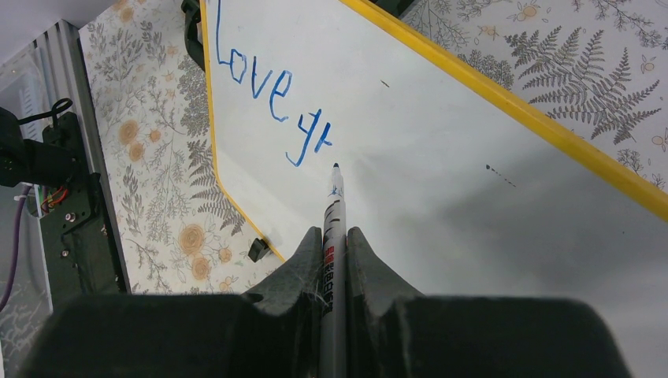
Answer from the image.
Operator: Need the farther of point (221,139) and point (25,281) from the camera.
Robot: point (25,281)
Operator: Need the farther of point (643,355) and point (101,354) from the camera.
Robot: point (643,355)
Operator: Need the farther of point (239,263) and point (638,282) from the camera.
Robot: point (239,263)
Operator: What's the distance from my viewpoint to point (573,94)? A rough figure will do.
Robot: 0.34 m
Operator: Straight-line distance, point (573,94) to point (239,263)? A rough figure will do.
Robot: 0.41 m
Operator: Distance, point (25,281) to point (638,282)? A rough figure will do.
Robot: 0.73 m
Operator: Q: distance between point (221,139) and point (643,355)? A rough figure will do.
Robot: 0.34 m
